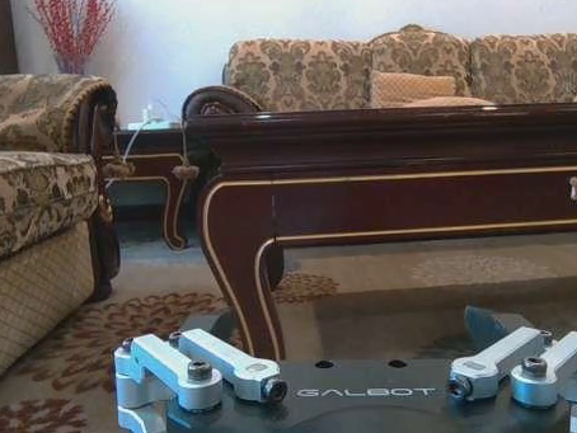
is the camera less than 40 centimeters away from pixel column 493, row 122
no

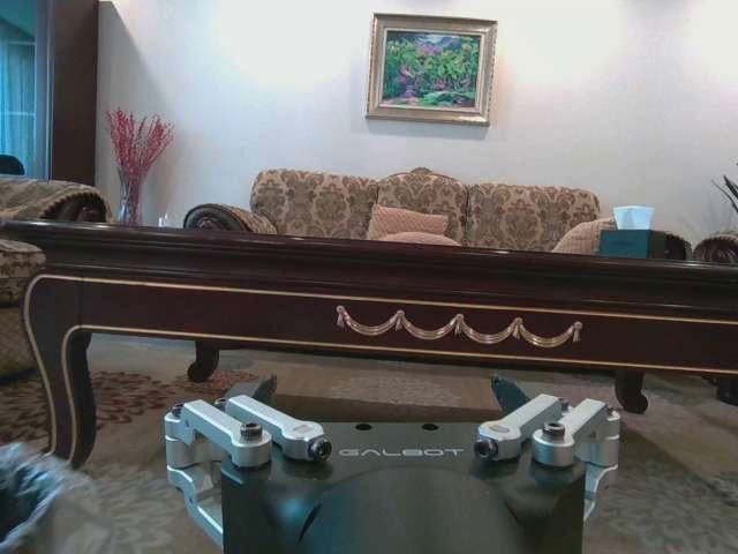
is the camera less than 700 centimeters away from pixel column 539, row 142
yes

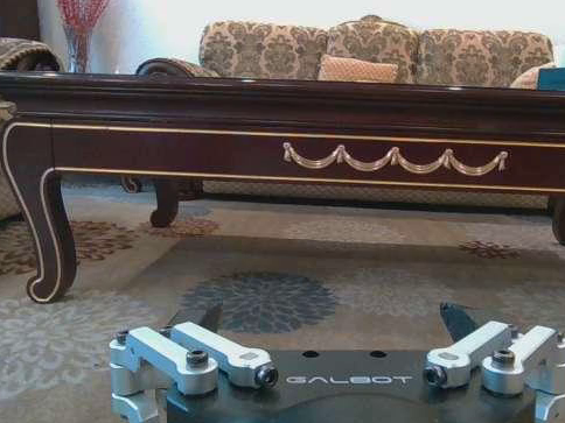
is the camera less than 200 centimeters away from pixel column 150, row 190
no

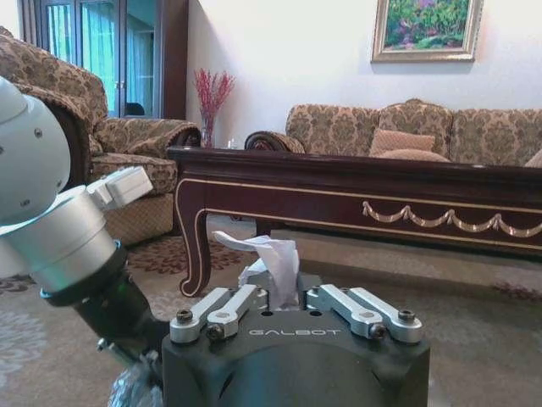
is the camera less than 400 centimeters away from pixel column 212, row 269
yes

